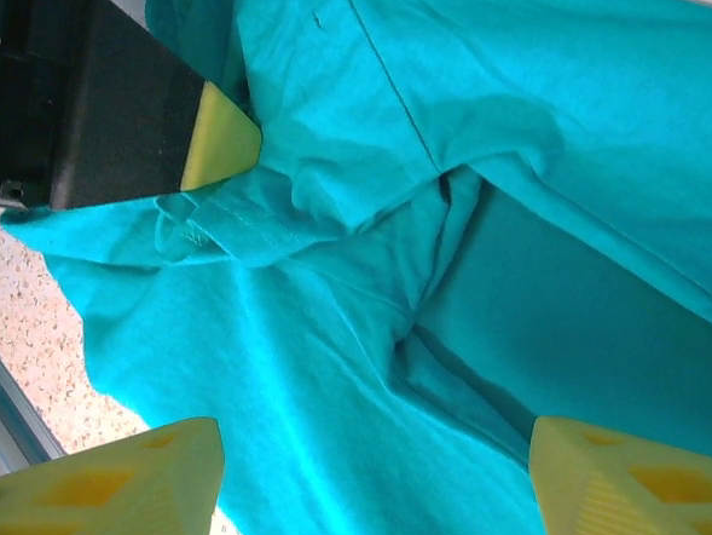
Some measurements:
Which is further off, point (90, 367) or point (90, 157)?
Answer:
point (90, 367)
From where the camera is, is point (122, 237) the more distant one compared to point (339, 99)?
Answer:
yes
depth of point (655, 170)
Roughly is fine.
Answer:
0.13 metres
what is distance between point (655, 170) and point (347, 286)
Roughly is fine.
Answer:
0.10 metres
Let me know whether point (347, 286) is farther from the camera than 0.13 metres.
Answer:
yes
